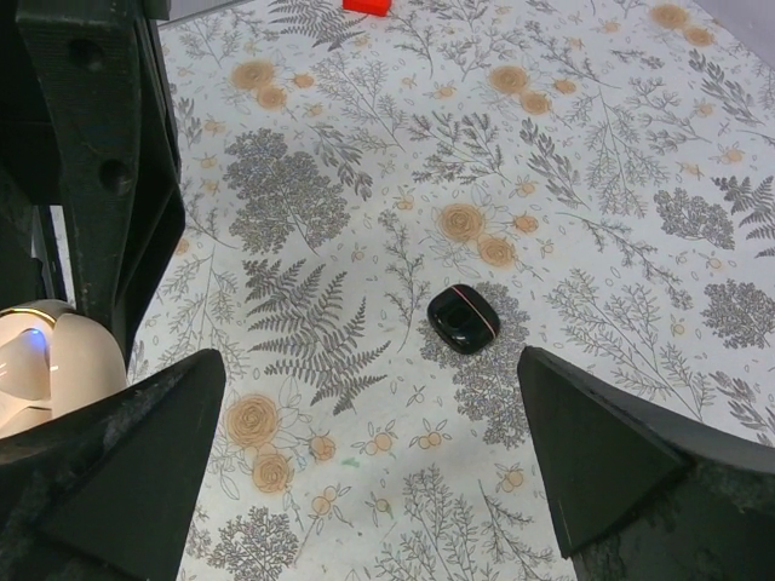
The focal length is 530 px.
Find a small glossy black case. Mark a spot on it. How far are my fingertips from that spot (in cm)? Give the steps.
Where the fingertips would meet: pixel (370, 361), depth ≈ 14.9 cm
Small glossy black case: pixel (463, 315), depth ≈ 39.2 cm
Ahead = object depth - fingertip depth = 39.2 - 14.9 = 24.3 cm
Right of the fingertips ≈ 6.8 cm
Down from the fingertips ≈ -0.4 cm
Distance = √(ahead² + right² + down²) = √(24.3² + 6.8² + (-0.4)²) = 25.2 cm
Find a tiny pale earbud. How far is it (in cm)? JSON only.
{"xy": [16, 368], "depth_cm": 13.8}
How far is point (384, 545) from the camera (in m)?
0.347
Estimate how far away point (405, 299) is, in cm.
42.6
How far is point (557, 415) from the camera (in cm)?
12.0
